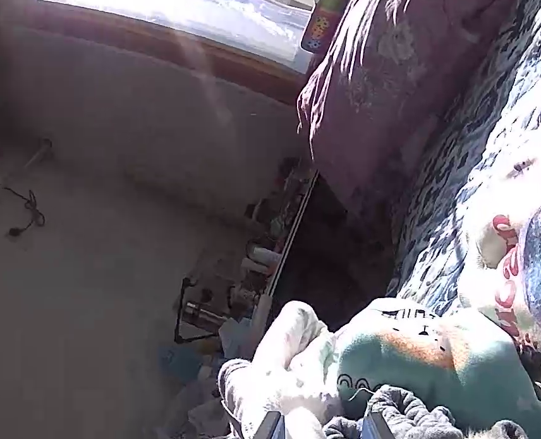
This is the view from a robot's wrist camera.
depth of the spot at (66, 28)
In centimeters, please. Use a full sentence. The spot at (66, 28) has a depth from the camera of 185.1 centimeters.
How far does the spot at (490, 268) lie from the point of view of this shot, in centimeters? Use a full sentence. From the lens, the spot at (490, 268) is about 36.5 centimeters away.
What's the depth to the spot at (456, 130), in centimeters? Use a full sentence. The spot at (456, 130) lies at roughly 87.7 centimeters from the camera.
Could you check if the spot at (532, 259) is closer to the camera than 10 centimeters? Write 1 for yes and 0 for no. 0
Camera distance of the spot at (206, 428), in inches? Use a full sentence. From the lens, the spot at (206, 428) is about 46.7 inches away.
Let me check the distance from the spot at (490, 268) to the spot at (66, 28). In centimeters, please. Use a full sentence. Taking depth into account, the spot at (490, 268) and the spot at (66, 28) are 205.9 centimeters apart.
